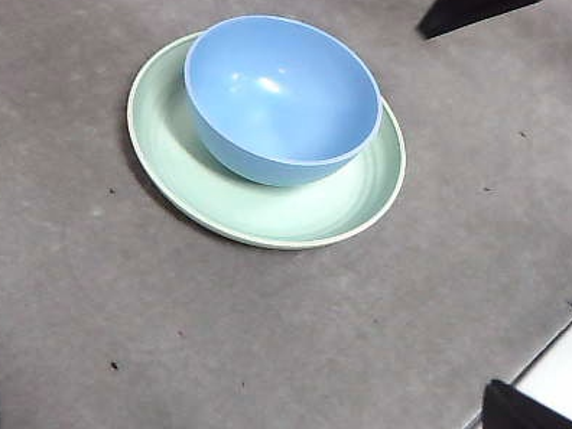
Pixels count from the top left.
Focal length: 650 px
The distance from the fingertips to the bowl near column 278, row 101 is 39.7 cm.
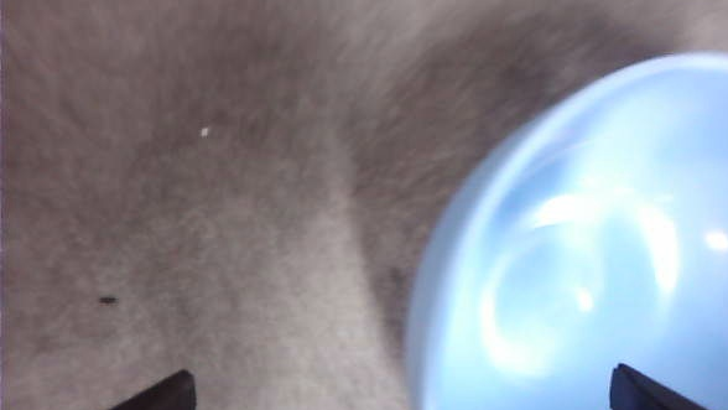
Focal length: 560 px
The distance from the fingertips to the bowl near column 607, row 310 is 7.9 cm.
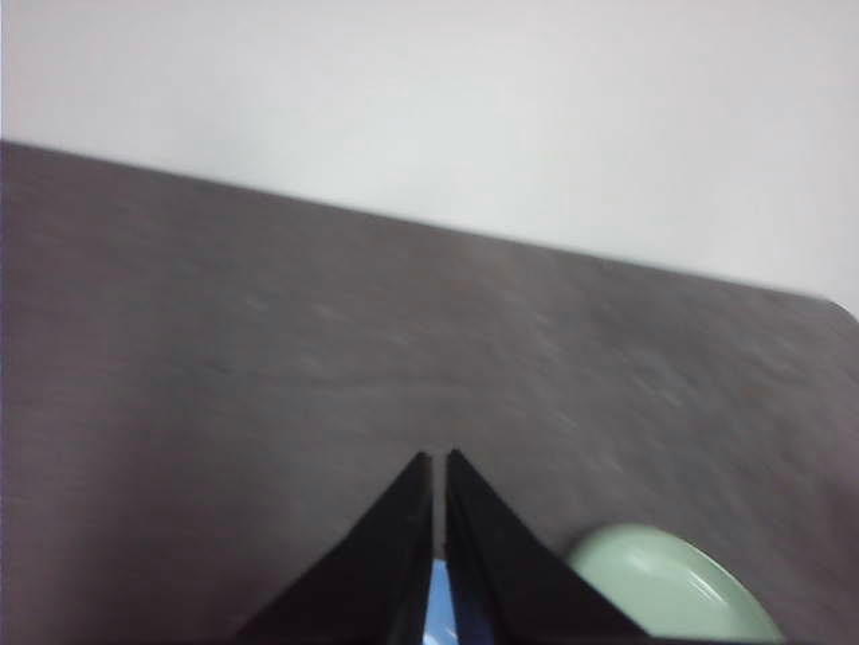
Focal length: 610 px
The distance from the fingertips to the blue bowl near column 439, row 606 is 33.1 cm.
